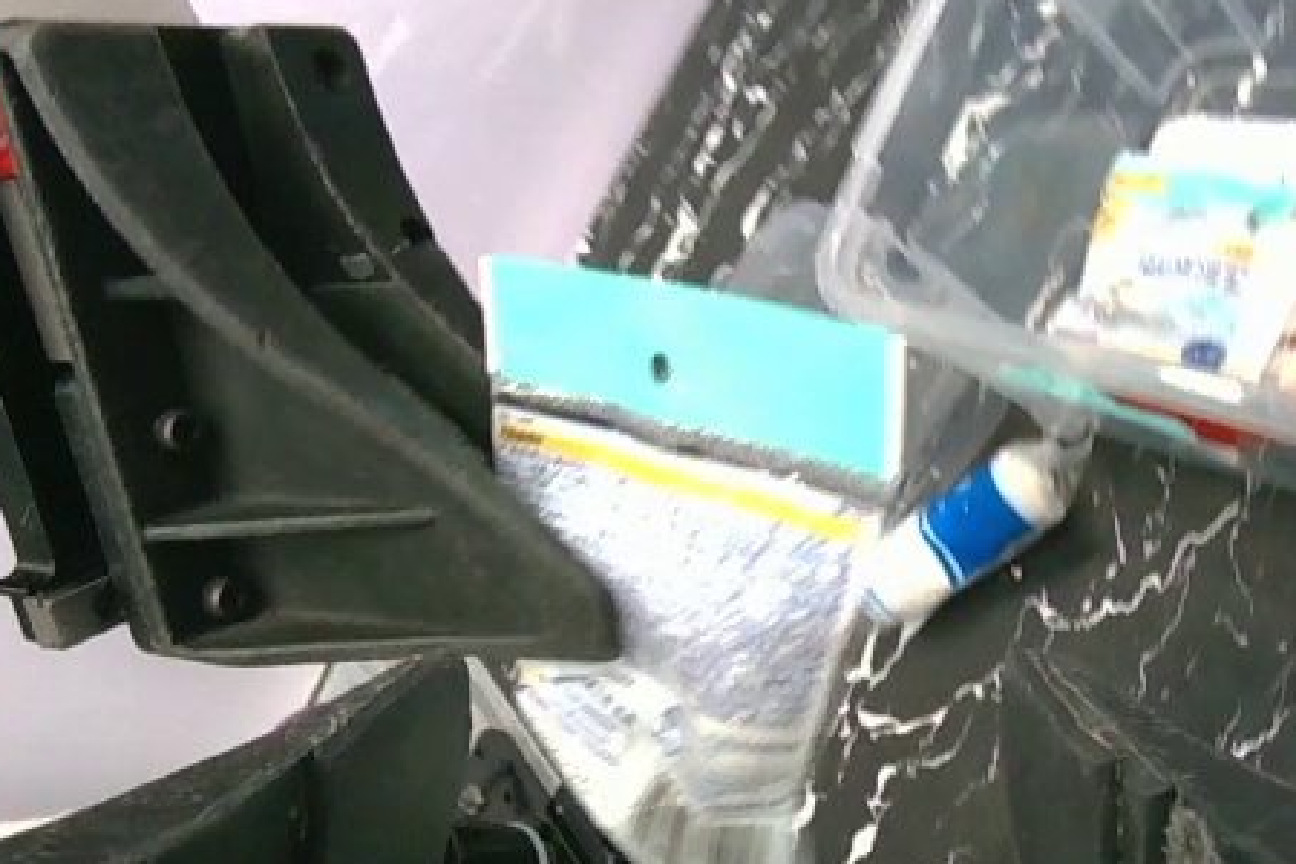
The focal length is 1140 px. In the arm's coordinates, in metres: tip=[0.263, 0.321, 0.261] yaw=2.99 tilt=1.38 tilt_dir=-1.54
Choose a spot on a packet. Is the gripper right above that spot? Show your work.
Packet: at (692, 560)
Where the gripper would land: (803, 689)
Error right in the picture ≈ -0.011 m
Error up in the picture ≈ 0.020 m
Picture right, in the arm's axes = (cos(yaw), sin(yaw)) = (cos(2.99), sin(2.99)) = (-0.989, 0.151)
Picture up, in the arm's axes = (-sin(yaw), cos(yaw)) = (-0.151, -0.989)
Move = error right × picture right + error up × picture up = -0.011 × (-0.989, 0.151) + 0.020 × (-0.151, -0.989) = (0.008, -0.021) m
New position = tip + move = (0.263, 0.321) + (0.008, -0.021) = (0.271, 0.300) m
Distance to move = √(0.008² + (-0.021)²) = 0.022 m
Lined up (within 0.02 m)? 0.022 ≥ 0.02, so no
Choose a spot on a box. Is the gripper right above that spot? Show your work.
Box: at (980, 12)
Where the gripper would land: (803, 689)
Error right in the picture ≈ -0.025 m, ignoring height (the point only appears right of the landing spot because of the viewpoint)
Error up in the picture ≈ 0.252 m
Picture right, in the arm's axes = (cos(yaw), sin(yaw)) = (cos(2.99), sin(2.99)) = (-0.989, 0.151)
Picture up, in the arm's axes = (-sin(yaw), cos(yaw)) = (-0.151, -0.989)
Move = error right × picture right + error up × picture up = -0.025 × (-0.989, 0.151) + 0.252 × (-0.151, -0.989) = (-0.013, -0.253) m
New position = tip + move = (0.263, 0.321) + (-0.013, -0.253) = (0.250, 0.068) m
Distance to move = √((-0.013)² + (-0.253)²) = 0.253 m
Lined up (within 0.02 m)? 0.253 ≥ 0.02, so no
